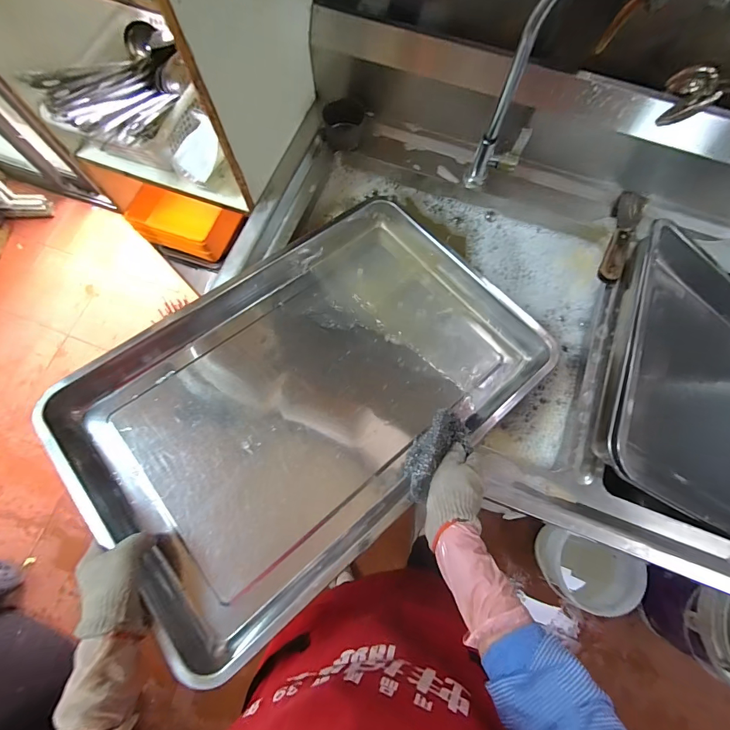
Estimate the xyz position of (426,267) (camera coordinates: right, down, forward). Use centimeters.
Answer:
(10.2, -16.1, 61.8)

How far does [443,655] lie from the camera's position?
37.1 centimetres

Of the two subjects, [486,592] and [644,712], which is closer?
[486,592]

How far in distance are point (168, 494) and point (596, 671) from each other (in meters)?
1.269

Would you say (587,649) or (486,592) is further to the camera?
(587,649)

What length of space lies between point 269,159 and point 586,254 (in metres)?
0.558

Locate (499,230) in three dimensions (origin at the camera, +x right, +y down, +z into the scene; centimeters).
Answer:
(23.9, -23.9, 66.5)

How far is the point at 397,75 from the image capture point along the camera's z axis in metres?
0.655

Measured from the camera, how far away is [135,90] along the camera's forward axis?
646 millimetres

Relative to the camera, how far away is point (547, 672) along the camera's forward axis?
0.283m

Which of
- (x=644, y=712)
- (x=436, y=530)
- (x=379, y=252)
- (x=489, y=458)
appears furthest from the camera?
(x=644, y=712)

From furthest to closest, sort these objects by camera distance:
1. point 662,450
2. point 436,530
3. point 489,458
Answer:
point 662,450, point 489,458, point 436,530

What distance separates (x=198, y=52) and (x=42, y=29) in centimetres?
38.3

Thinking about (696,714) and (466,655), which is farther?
(696,714)

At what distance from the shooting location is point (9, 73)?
55.2 cm

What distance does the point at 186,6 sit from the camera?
0.370 meters

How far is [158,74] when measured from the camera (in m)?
0.660

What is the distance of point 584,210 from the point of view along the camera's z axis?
630 millimetres

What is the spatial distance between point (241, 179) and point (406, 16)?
37.4cm

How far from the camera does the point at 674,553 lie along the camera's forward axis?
18.47 inches

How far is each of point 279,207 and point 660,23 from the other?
2.068ft

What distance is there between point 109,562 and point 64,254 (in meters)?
1.607

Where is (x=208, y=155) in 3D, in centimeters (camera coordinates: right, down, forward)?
(-25.8, -34.5, 61.4)
